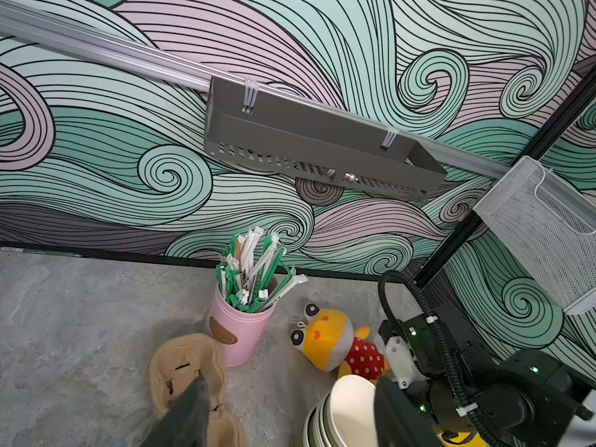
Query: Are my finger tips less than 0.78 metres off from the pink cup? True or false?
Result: True
